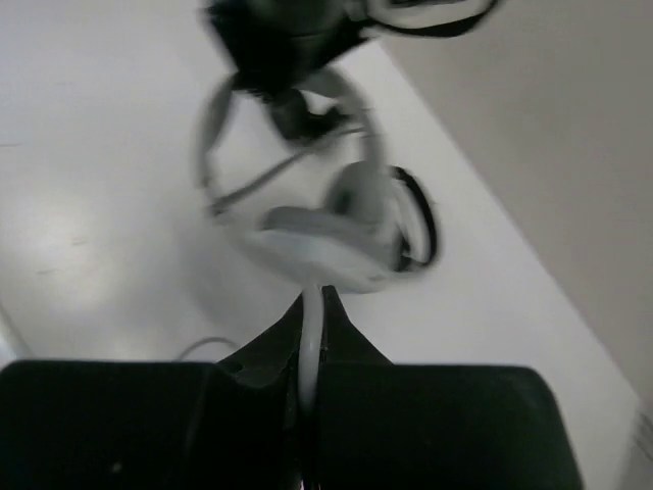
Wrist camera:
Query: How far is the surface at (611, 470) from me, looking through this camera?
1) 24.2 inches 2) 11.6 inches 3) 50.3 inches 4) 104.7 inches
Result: 1
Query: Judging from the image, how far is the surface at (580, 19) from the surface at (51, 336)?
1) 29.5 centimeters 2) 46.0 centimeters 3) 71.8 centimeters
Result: 3
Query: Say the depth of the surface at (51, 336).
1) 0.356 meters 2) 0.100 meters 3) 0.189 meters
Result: 1
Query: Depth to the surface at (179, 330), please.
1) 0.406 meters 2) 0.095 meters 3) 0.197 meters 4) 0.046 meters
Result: 1
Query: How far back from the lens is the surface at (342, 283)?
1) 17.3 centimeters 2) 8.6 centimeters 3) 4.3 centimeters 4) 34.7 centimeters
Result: 4
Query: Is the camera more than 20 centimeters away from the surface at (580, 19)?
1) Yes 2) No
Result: 1
